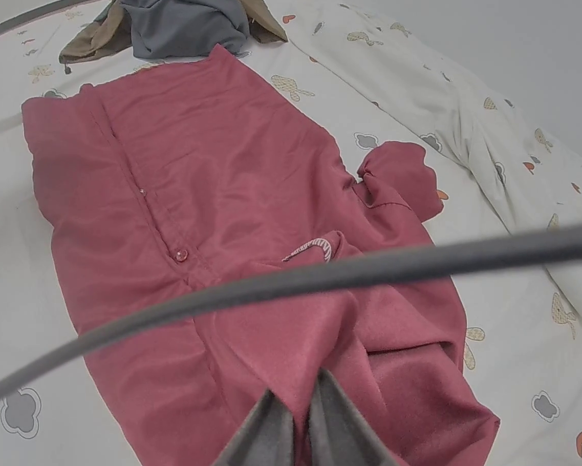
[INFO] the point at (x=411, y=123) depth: 46.1 centimetres.
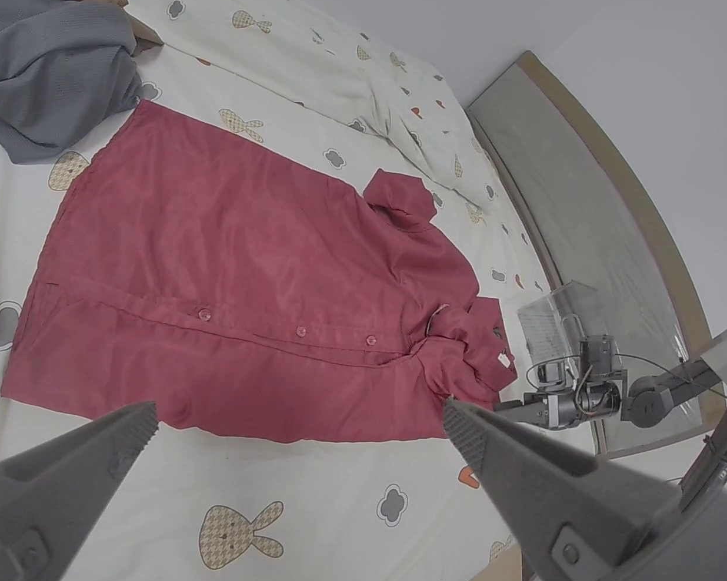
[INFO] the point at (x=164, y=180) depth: 28.0 centimetres.
